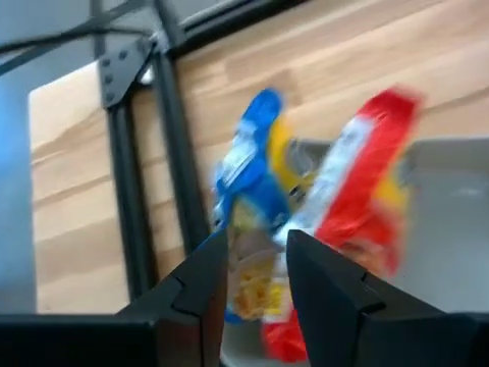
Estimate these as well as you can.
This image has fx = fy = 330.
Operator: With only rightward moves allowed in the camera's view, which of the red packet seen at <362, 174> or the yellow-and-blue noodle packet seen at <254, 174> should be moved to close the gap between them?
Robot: the yellow-and-blue noodle packet
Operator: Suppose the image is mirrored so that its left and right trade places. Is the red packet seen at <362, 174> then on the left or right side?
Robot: left
